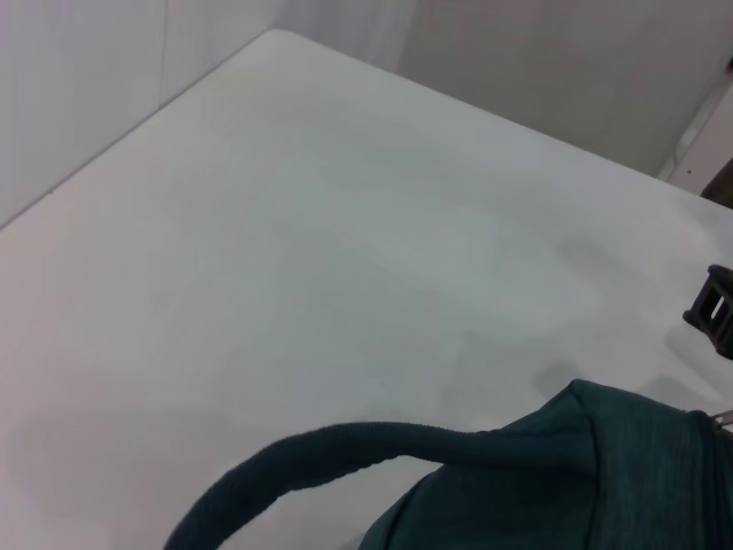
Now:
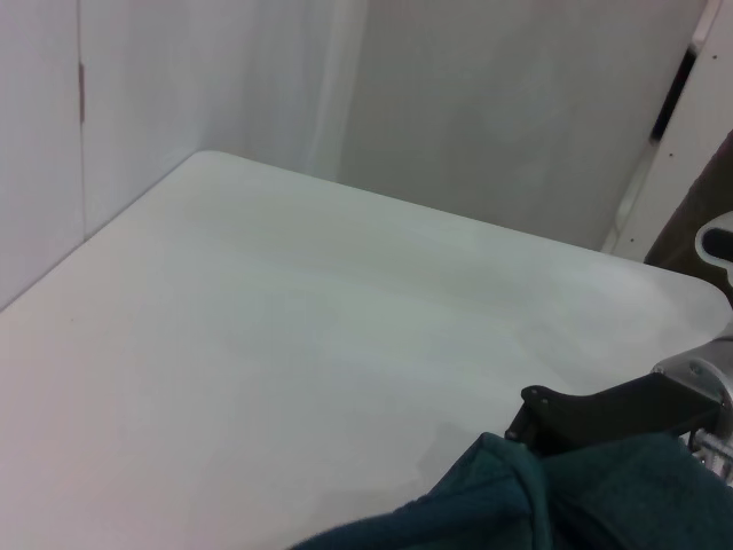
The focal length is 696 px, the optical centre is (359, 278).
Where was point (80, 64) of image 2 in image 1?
out of view
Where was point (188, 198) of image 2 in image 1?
[261, 76]
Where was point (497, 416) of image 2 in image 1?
[540, 325]
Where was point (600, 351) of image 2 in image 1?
[648, 277]
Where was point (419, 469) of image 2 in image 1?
[462, 363]
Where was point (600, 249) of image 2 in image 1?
[658, 178]
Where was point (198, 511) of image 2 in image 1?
[261, 371]
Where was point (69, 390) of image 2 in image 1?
[148, 248]
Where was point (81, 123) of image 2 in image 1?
out of view
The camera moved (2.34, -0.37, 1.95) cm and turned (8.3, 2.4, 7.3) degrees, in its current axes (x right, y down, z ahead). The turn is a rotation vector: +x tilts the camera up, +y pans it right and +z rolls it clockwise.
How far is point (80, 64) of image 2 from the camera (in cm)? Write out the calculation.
In image 1: out of view, so can't triangulate
Estimated depth ≈ 48.5 cm
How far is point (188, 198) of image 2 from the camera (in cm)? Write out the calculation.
In image 1: (261, 76)
Lens distortion: small
Corrected for the turn = (261, 76) rotated by (-8.3, -2.4, -7.3) degrees = (216, 196)
Parallax in x = 216 - 188 = 28 px
Pixels from centre = 216 - 359 = -143 px
Depth = (focal length * move right - pixels from centre * move ahead) / parallax = (696 * 2.34 - (-143) * 1.95) / 28 = (1628.64 - (-278.85)) / 28 = 1907.49 / 28 = 68.1 cm
